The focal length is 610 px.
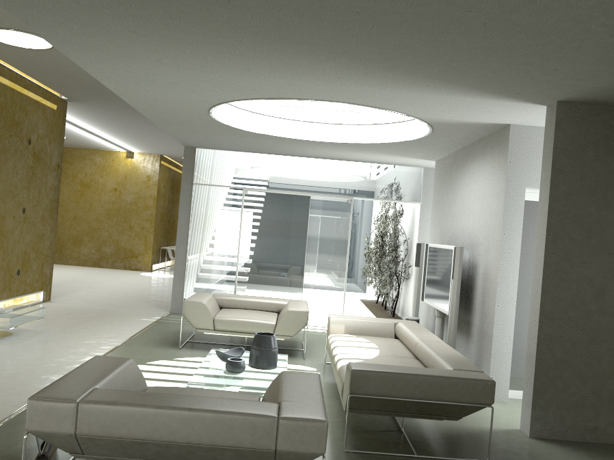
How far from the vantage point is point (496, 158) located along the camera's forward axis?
246 inches

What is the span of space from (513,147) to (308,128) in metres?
2.92

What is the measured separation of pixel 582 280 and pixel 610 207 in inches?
24.6

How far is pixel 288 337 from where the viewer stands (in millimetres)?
7080

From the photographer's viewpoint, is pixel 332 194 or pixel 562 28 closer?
pixel 562 28

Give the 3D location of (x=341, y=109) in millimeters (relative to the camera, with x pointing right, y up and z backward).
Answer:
(411, 1434, -7227)

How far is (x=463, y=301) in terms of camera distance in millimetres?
6999

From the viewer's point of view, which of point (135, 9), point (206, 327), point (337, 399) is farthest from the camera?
point (206, 327)

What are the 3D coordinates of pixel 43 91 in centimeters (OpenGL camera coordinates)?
(-394, 207, -906)

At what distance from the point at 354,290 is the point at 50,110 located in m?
9.10

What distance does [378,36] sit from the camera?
3663 millimetres

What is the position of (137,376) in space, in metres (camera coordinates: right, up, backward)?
(-1.07, -0.93, -3.85)

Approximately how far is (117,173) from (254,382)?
13.1 m

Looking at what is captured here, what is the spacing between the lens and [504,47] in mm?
3671

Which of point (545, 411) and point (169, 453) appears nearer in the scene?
point (169, 453)

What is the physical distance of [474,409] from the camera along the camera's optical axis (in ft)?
13.9

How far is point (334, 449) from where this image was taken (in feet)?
13.8

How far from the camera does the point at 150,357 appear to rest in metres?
6.53

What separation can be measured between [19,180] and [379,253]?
6187mm

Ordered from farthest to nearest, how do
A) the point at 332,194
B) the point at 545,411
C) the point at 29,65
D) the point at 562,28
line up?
1. the point at 332,194
2. the point at 29,65
3. the point at 545,411
4. the point at 562,28

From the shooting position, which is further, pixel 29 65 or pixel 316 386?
pixel 29 65

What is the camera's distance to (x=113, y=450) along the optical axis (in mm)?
3045

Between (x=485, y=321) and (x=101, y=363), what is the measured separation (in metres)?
3.91
